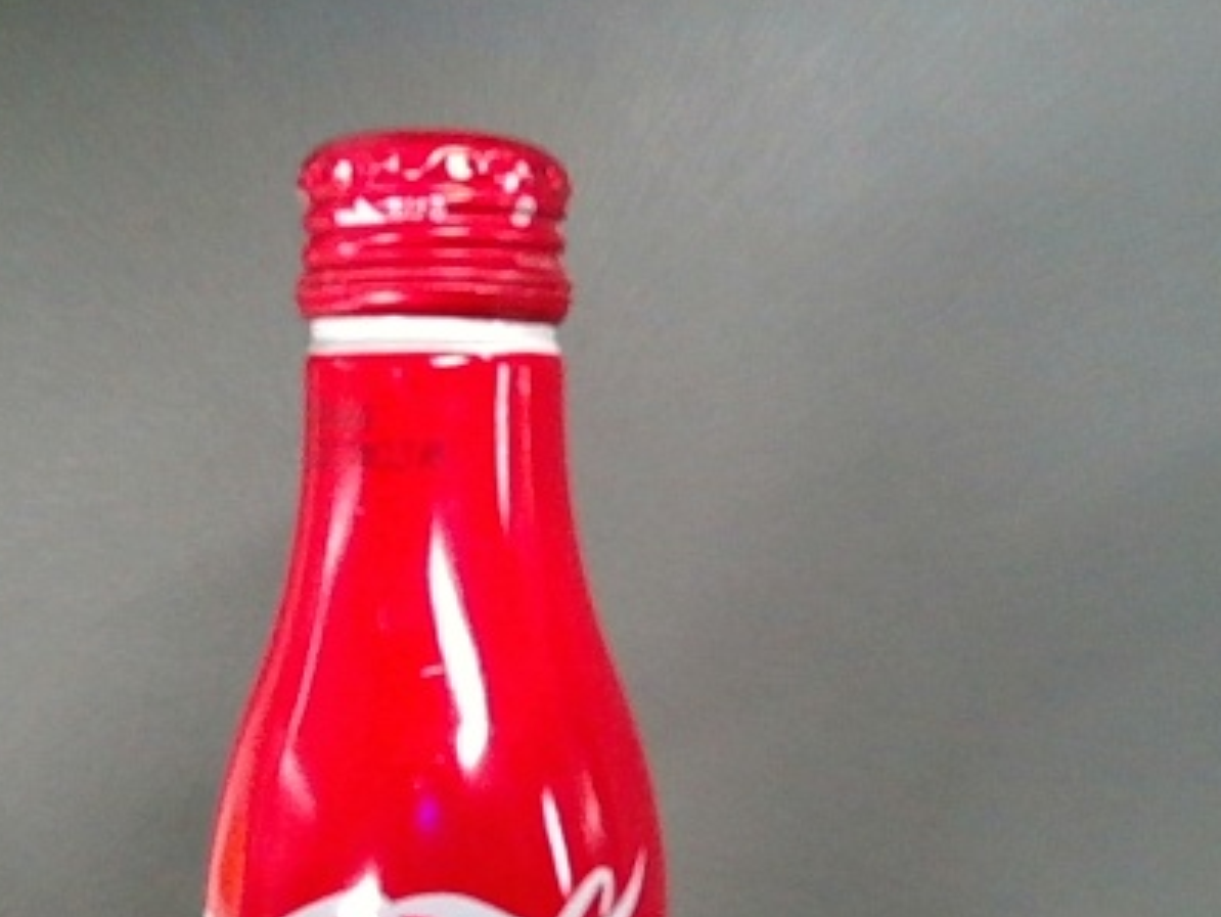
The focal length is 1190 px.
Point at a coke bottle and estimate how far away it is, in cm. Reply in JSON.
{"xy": [437, 866], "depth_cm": 11.2}
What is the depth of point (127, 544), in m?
0.277
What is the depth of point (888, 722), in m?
0.293
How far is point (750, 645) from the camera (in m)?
0.288
